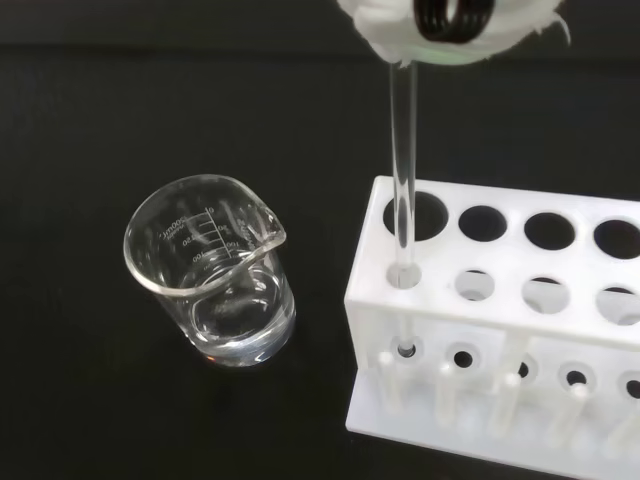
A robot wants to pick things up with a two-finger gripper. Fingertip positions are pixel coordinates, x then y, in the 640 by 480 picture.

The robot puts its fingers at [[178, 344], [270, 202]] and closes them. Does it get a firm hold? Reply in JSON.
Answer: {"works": true}

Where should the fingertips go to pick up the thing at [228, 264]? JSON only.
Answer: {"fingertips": [[130, 305], [292, 221]]}

